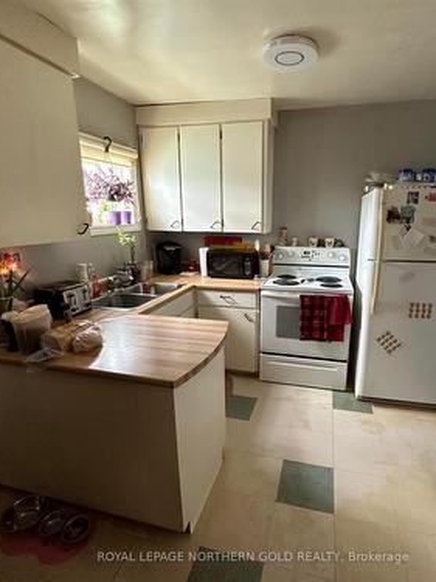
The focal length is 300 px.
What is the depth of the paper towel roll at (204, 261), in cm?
283.6
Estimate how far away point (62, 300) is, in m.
1.770
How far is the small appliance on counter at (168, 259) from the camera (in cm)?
300.8
